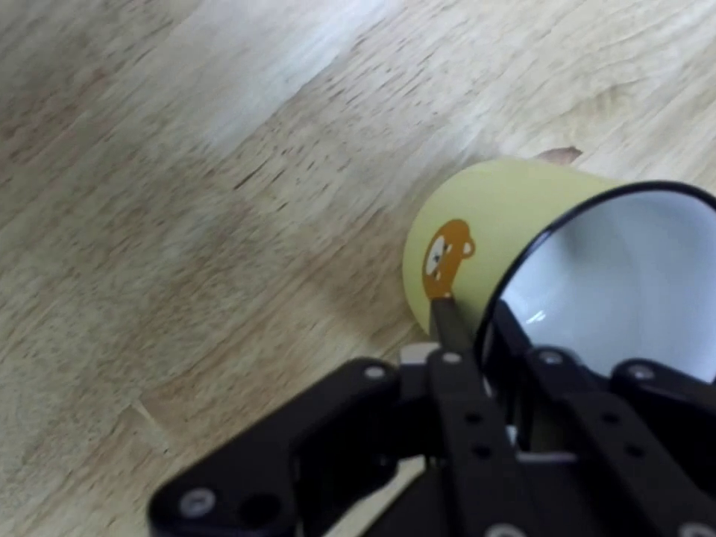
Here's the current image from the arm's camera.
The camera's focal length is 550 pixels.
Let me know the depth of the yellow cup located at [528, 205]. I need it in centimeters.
16.3cm from the camera.
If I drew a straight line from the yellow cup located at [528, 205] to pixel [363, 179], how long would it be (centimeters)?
They're about 9.4cm apart.
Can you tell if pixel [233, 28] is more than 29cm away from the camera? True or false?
False.
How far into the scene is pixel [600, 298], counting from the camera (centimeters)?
Maybe 21.6cm.
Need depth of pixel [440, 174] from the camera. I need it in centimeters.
I'd say 24.2cm.
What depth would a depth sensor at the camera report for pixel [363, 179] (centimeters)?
It's roughly 24.0cm from the lens.
